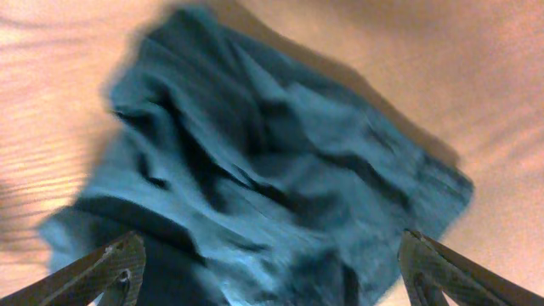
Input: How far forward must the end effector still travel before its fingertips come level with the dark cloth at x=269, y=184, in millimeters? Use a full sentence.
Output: The axial distance from the jaws to the dark cloth at x=269, y=184 is 133 mm.
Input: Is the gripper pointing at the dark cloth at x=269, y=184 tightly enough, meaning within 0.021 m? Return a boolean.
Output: False
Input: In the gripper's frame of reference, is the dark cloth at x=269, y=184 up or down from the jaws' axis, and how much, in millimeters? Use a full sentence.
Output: The up/down offset of the dark cloth at x=269, y=184 from the tool axis, in the gripper's own frame, is 53 mm down.
